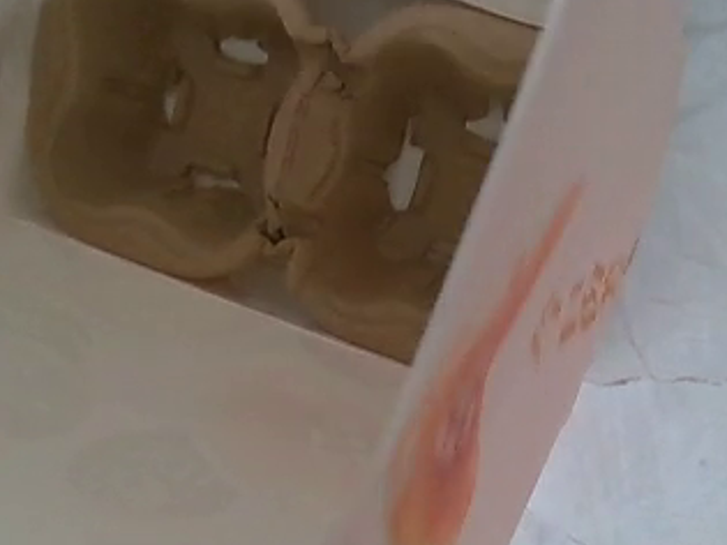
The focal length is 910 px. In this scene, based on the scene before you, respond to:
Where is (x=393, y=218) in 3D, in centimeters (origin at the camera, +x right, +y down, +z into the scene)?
(1.0, -1.7, 30.5)

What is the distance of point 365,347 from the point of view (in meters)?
0.296

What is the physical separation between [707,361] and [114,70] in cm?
22.7

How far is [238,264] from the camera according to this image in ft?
0.990

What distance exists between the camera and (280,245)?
0.296 m

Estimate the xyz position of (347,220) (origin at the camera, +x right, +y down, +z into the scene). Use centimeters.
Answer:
(-0.5, -1.6, 29.6)

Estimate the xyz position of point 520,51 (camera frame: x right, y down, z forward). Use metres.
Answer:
(0.046, -0.064, 0.273)

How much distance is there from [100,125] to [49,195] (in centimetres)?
2.9

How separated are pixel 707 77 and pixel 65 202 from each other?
0.224 meters

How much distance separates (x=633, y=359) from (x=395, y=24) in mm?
139

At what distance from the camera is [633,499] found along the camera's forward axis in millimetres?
312

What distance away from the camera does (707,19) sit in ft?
1.043

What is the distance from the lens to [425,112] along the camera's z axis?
302 mm

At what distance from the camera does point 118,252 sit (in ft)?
1.039

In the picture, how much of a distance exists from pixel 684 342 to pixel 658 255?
0.032 m

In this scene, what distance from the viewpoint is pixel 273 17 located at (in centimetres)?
29.8

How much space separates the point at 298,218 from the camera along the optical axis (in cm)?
29.3

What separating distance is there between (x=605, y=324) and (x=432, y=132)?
90mm
